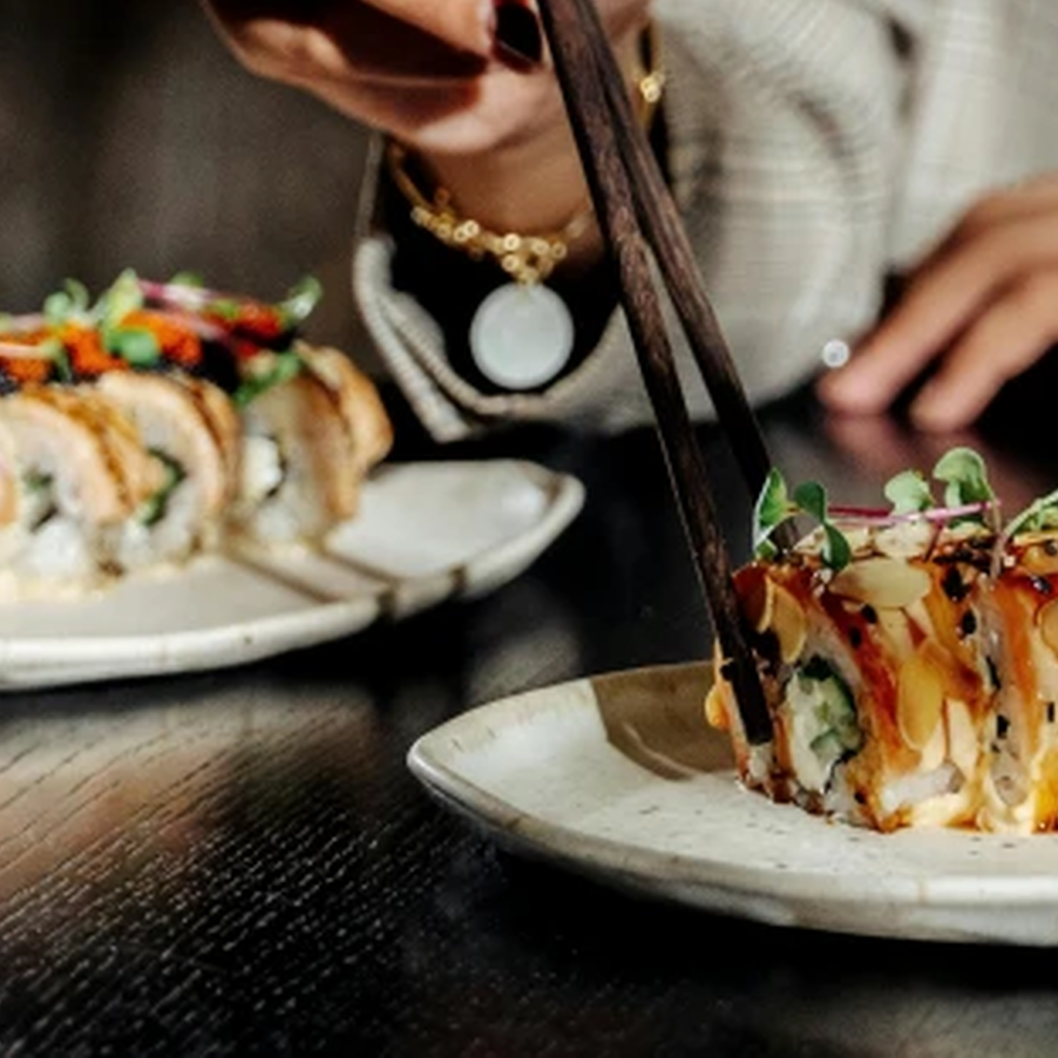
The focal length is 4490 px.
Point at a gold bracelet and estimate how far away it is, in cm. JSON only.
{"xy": [510, 242], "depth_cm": 110.8}
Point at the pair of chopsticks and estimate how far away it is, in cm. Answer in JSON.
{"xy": [608, 137], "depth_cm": 82.2}
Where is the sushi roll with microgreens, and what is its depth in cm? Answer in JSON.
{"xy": [38, 452], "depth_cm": 94.3}
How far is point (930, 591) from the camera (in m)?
0.75
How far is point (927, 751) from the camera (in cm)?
74.5
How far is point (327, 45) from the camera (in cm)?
102.9
